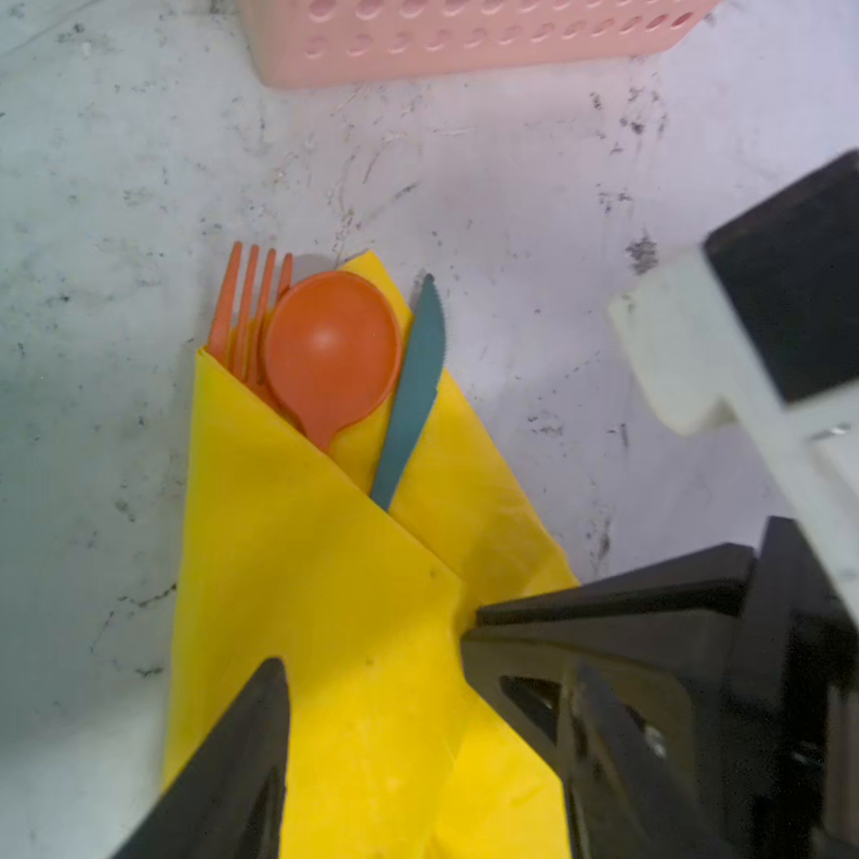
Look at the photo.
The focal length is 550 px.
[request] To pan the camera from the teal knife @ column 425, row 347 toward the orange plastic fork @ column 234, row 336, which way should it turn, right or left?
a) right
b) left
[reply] b)
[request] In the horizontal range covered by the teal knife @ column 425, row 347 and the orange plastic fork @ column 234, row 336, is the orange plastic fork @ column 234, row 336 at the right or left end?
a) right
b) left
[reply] b)
